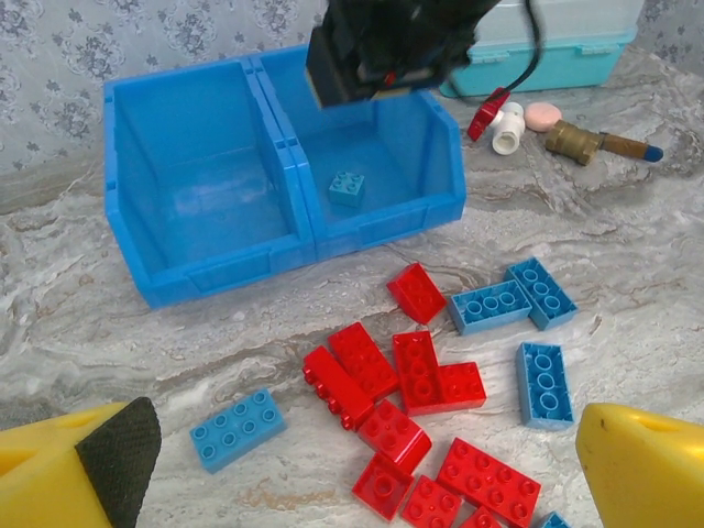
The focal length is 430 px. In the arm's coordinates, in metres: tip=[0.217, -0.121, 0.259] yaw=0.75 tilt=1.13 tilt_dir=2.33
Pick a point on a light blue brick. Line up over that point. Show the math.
Light blue brick: pixel (497, 305)
Spot straight below the gripper: below the picture
Offset right in the picture ≈ 0.113 m
Offset up in the picture ≈ 0.179 m
Picture right, in the arm's axes = (cos(yaw), sin(yaw)) = (cos(0.75), sin(0.75)) = (0.732, 0.682)
Picture up, in the arm's axes = (-sin(yaw), cos(yaw)) = (-0.682, 0.732)
Move = offset right × picture right + offset up × picture up = 0.113 × (0.732, 0.682) + 0.179 × (-0.682, 0.732) = (-0.039, 0.208) m
Target = tip + move = (0.217, -0.121) + (-0.039, 0.208) = (0.178, 0.087) m
Distance to move = √((-0.039)² + 0.208²) = 0.212 m
Lined up to begin with (within 0.02 m)? 0.212 ≥ 0.02, so no
